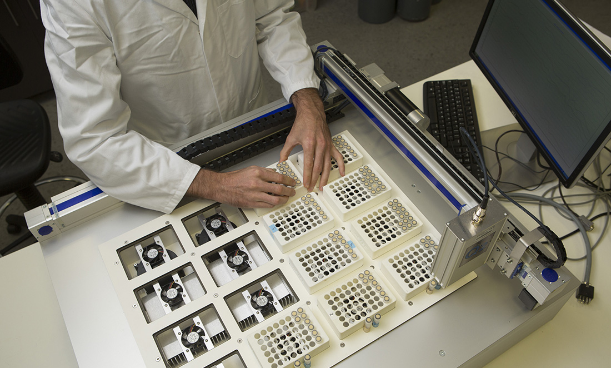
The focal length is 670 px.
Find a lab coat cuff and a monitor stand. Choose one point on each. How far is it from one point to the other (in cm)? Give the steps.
Lab coat cuff: pixel (182, 188), depth ≈ 133.4 cm
Monitor stand: pixel (515, 152), depth ≈ 154.1 cm
Offset in the image plane ≈ 73.0 cm
Depth offset = 154.1 - 133.4 = 20.7 cm
Distance = sqrt(offset in the image plane^2 + depth offset^2) = sqrt(73.0^2 + 20.7^2) = 75.9 cm
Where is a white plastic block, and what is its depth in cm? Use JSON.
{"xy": [355, 302], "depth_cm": 119.7}
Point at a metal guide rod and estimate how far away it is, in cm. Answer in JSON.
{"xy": [400, 134], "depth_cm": 132.8}
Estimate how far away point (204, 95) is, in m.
1.543
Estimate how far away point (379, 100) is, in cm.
137.7
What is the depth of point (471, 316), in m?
1.206
